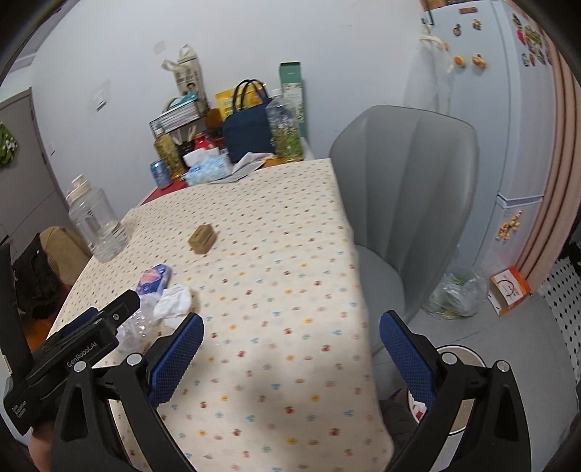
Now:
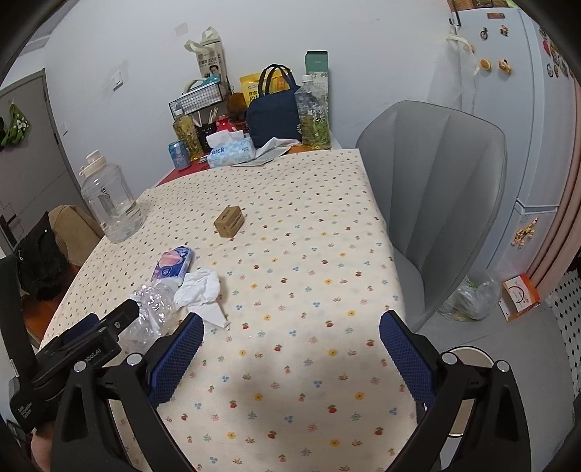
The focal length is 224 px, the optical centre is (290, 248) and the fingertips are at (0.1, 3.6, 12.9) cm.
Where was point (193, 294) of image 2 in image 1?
[168, 307]
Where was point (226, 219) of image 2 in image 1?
[198, 237]
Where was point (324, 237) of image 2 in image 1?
[288, 250]
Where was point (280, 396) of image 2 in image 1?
[248, 398]
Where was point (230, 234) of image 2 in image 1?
[203, 251]
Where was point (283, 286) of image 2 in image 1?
[248, 298]
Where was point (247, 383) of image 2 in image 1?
[216, 386]
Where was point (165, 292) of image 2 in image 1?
[145, 306]
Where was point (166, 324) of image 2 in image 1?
[147, 335]
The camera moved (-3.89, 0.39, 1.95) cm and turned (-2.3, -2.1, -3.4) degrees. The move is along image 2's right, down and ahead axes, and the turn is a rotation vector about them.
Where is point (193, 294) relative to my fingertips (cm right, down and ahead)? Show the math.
In image 1: (168, 307)
Lens distortion: too large to triangulate
Depth by eye: about 24.0 cm
Right of the camera: about -11.3 cm
Down from the camera: about 5.3 cm
Offset = (right, down, depth) - fingertips = (-11.3, 5.3, 24.0) - (0.1, 3.6, 12.9) = (-11.4, 1.7, 11.1) cm
Between the fingers? no
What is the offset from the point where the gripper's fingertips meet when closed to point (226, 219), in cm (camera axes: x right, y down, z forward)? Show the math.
In image 1: (198, 237)
Lens distortion: too large to triangulate
Depth by eye: about 33.9 cm
Right of the camera: about -10.0 cm
Down from the camera: about -4.6 cm
Offset = (right, down, depth) - fingertips = (-10.0, -4.6, 33.9) - (0.1, 3.6, 12.9) = (-10.1, -8.2, 21.0) cm
Between the fingers? no
